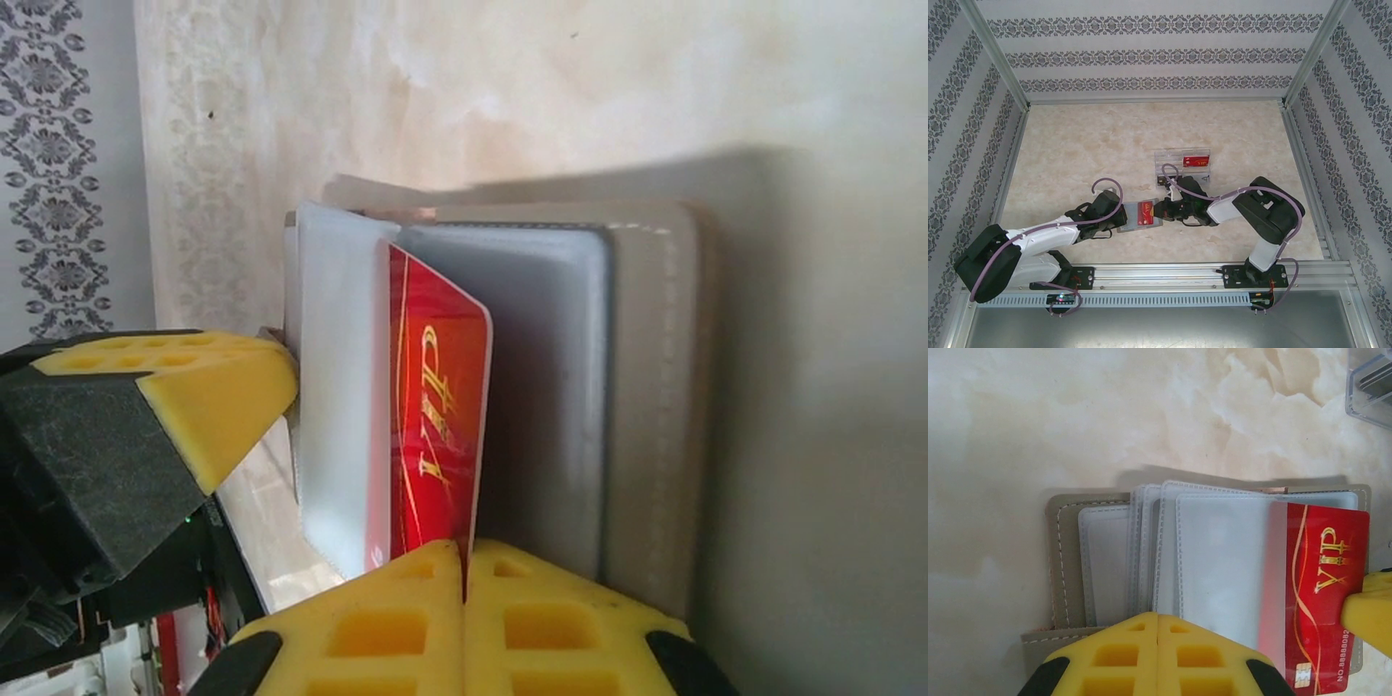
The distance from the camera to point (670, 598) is 7 centimetres.
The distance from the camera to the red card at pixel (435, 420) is 10 centimetres.
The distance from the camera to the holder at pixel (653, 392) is 7 centimetres.
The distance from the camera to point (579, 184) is 8 centimetres.
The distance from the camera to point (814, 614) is 6 centimetres.
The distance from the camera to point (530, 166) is 9 centimetres.
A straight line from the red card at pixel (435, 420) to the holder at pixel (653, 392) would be 4 centimetres long.
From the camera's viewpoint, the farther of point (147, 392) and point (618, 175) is point (147, 392).
